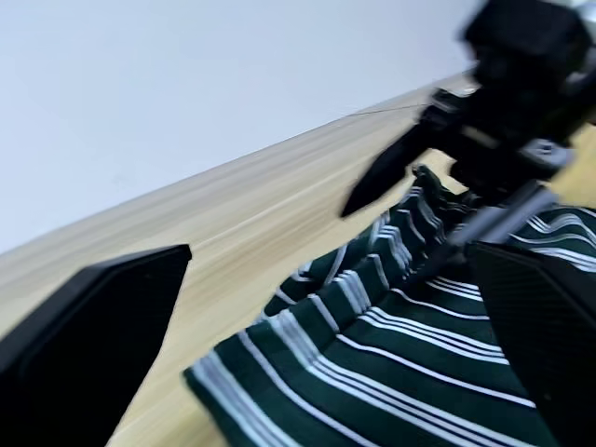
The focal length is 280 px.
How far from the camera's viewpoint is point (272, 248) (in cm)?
30.8

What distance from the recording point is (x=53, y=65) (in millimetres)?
466

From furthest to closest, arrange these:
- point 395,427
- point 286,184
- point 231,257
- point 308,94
point 308,94 → point 286,184 → point 231,257 → point 395,427

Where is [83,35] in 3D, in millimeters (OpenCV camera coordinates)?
(-383, -350, 480)

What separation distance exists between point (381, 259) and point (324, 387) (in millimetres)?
102

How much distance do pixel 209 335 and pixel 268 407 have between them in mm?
75

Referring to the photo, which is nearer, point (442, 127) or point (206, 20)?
point (442, 127)

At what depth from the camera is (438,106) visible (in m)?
0.201

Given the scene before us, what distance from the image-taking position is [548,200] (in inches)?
7.00

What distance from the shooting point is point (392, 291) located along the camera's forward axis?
0.211 m

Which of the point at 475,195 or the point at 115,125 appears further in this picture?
the point at 115,125

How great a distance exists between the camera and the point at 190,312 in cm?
24.1

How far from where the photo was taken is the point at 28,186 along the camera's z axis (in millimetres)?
479

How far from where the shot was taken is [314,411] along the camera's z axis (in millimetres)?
157

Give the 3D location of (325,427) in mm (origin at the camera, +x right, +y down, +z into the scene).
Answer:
(11, 100, 149)

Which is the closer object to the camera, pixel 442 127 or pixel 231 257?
pixel 442 127

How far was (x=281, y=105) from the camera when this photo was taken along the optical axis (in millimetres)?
750

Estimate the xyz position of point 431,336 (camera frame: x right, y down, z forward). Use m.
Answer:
(0.080, 0.062, 0.179)

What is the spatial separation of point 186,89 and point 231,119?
11.1 cm

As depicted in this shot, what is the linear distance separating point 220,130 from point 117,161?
226 millimetres

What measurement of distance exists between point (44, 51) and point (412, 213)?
63.2 centimetres

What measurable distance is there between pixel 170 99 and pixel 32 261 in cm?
39.0

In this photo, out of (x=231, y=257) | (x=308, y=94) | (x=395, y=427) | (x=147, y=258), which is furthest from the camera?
(x=308, y=94)
